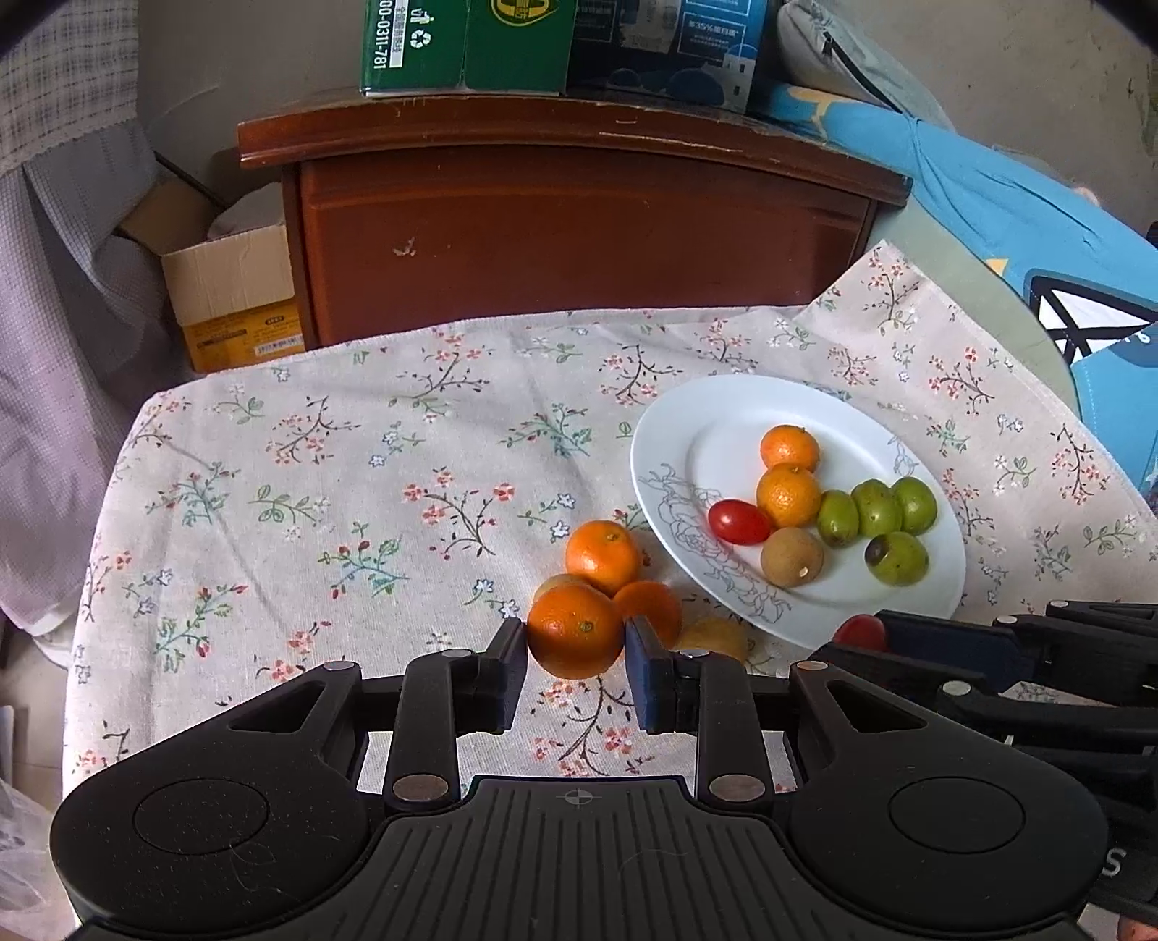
Q1. Should the operator aim the camera further left or right to push the floral cloth @ 371,501 out of the frame sooner?
A: left
B: right
A1. B

Q2. Going by the picture, should the floral cloth @ 371,501 be shifted left or right to make it more off-centre?
A: right
B: left
A2. B

